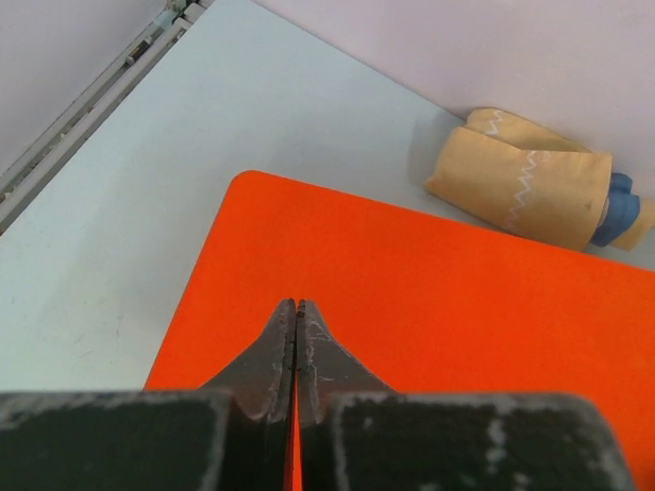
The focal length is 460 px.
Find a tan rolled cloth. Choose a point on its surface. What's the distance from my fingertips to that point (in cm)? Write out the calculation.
Where the fingertips would meet: at (297, 311), depth ≈ 14.9 cm
Tan rolled cloth: at (524, 180), depth ≈ 43.7 cm
Ahead = object depth - fingertip depth = 43.7 - 14.9 = 28.8 cm
Right of the fingertips ≈ 21.5 cm
Down from the fingertips ≈ -9.1 cm
Straight-line distance = √(ahead² + right² + down²) = √(28.8² + 21.5² + (-9.1)²) = 37.1 cm
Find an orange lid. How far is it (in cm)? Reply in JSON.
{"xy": [488, 340], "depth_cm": 22.9}
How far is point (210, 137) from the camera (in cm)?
45.9
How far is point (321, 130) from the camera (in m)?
0.486
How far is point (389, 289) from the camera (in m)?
0.231
